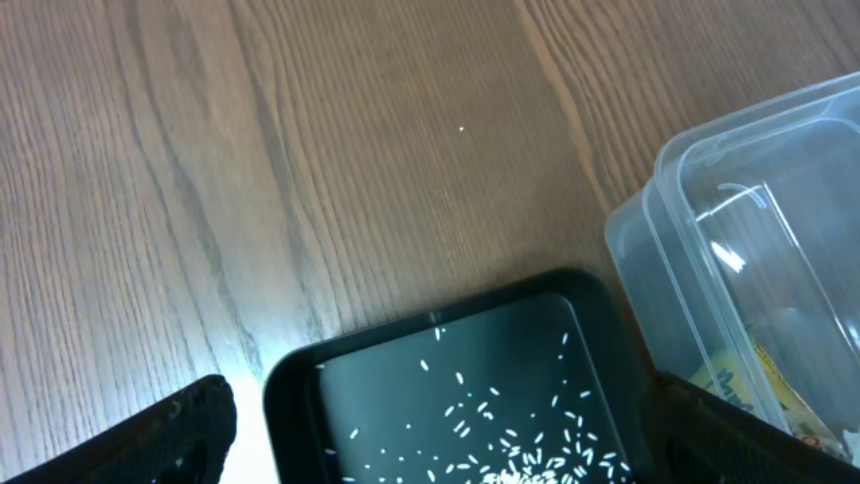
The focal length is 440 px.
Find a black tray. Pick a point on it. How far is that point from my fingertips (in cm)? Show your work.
Where the fingertips would meet: at (428, 398), depth: about 9.5 cm
Black tray: at (354, 383), depth: about 25.7 cm
Ahead = object depth - fingertip depth = 25.7 - 9.5 = 16.2 cm
Right of the fingertips: about -4.6 cm
Down from the fingertips: about 4.9 cm
Total distance = sqrt(ahead^2 + right^2 + down^2) = sqrt(16.2^2 + (-4.6)^2 + 4.9^2) = 17.5 cm
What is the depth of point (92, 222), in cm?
27.8
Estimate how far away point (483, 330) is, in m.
0.262
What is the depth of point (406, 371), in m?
0.258
